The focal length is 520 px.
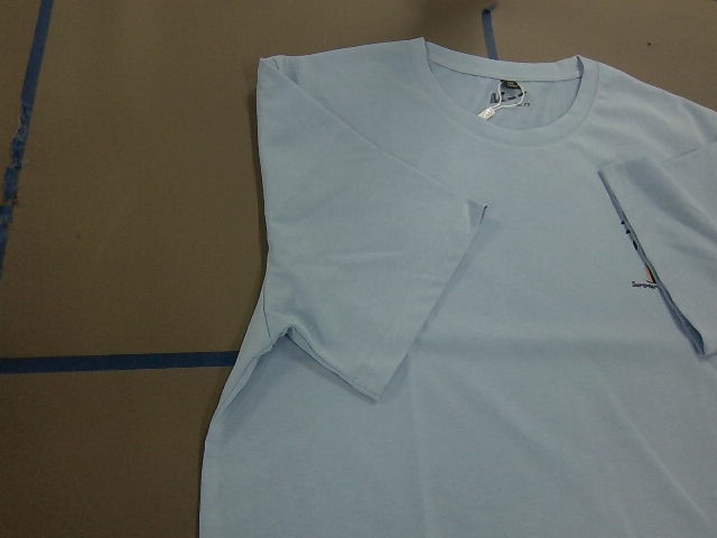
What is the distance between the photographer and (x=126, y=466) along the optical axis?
318 mm

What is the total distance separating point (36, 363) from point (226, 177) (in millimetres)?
183

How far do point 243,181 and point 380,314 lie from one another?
0.15m

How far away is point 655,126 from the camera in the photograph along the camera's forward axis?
50.7 cm

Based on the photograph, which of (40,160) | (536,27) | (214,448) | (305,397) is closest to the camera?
(214,448)

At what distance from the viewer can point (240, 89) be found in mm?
440

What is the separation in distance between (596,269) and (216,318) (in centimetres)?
30.6

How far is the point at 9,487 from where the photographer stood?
0.996 feet

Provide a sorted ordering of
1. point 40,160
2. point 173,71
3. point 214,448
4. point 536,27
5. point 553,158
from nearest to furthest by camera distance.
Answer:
point 214,448 → point 40,160 → point 173,71 → point 553,158 → point 536,27

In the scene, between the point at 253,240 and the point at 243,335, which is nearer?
the point at 243,335

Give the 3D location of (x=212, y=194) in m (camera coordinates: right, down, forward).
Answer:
(-0.112, -0.059, 0.398)

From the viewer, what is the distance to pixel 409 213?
0.42m

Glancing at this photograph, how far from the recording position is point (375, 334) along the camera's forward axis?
37.4 centimetres

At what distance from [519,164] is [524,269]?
0.10 meters

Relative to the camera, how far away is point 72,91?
41.0cm

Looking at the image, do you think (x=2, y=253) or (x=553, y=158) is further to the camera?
(x=553, y=158)

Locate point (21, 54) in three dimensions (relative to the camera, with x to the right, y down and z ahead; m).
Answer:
(-0.270, -0.174, 0.414)

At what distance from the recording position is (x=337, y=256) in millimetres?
395

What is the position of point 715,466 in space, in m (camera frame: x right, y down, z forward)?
(0.264, 0.144, 0.383)

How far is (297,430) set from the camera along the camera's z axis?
0.34 metres

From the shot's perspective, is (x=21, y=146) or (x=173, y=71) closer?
(x=21, y=146)

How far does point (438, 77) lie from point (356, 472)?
35.1 centimetres

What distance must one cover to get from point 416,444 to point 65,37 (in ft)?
1.39
